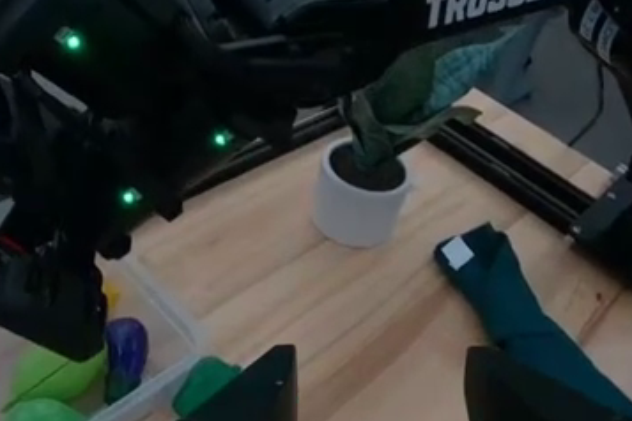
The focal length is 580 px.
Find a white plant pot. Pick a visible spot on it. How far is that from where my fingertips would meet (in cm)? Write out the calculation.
Where the fingertips would meet: pixel (384, 378), depth ≈ 11.0 cm
White plant pot: pixel (356, 197), depth ≈ 57.0 cm
Ahead = object depth - fingertip depth = 57.0 - 11.0 = 46.0 cm
Right of the fingertips ≈ 1.5 cm
Down from the fingertips ≈ -9.9 cm
Total distance = √(ahead² + right² + down²) = √(46.0² + 1.5² + (-9.9)²) = 47.1 cm
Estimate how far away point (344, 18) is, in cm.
27.4
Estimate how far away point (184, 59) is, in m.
0.258
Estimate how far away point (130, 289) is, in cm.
52.2
